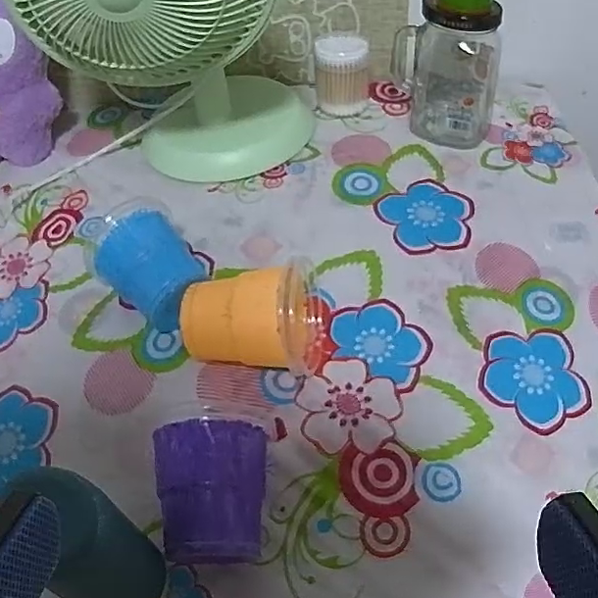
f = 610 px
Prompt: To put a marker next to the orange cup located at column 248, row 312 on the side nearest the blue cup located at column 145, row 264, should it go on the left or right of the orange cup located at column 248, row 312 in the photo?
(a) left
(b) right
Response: a

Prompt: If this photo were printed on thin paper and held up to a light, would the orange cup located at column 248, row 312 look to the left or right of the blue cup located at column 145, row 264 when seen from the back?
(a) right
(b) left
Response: b

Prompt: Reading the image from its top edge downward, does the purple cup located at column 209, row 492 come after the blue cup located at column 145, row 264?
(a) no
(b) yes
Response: b

